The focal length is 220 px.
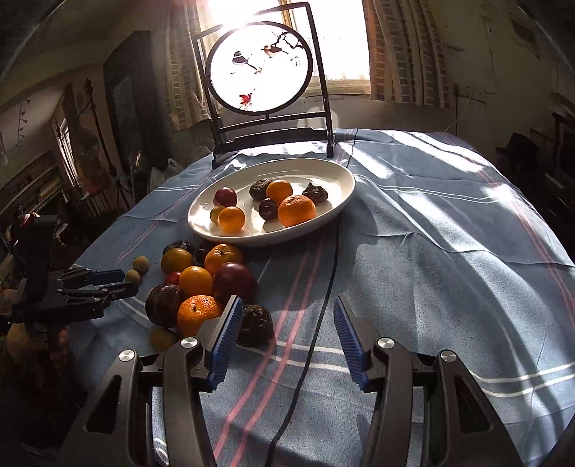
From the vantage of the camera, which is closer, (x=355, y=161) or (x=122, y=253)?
(x=122, y=253)

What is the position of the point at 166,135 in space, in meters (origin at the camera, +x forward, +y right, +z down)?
(1.419, -0.989, -0.874)

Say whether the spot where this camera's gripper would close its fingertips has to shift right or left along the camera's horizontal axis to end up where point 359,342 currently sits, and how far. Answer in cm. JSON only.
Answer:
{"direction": "right", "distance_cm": 2.7}

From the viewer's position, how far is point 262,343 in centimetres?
16.6

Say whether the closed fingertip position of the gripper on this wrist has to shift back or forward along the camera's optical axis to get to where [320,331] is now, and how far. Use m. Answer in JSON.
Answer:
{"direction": "forward", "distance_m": 0.034}

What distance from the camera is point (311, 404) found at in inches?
4.41

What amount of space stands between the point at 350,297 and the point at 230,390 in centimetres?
12.6

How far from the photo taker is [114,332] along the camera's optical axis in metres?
0.18

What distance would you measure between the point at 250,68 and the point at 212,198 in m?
0.42

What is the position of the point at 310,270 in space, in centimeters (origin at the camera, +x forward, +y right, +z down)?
(22.6, 2.2, 2.6)

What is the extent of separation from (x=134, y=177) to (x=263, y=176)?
5.856 ft

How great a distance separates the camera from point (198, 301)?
0.17 m

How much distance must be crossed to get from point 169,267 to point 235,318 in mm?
168

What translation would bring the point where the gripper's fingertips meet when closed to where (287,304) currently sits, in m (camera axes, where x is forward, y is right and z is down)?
(0.065, -0.003, 0.017)

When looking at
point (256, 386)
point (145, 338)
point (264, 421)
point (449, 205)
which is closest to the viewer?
point (264, 421)

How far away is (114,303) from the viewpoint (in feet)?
0.73

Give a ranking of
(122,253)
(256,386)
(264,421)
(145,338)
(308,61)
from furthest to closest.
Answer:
(308,61), (122,253), (145,338), (256,386), (264,421)

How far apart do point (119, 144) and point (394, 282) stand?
223.0 cm

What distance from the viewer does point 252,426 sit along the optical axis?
0.335 ft

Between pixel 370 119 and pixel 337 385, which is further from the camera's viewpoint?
pixel 370 119

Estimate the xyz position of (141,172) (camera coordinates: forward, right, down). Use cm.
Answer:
(149.8, -125.8, -60.9)

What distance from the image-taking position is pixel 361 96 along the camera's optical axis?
0.96 m

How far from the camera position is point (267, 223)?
0.29m

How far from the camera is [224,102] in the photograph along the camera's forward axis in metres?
0.53

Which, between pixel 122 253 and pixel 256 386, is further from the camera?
pixel 122 253

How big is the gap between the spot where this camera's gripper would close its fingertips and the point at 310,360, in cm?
5.2

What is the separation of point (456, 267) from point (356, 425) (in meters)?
0.18
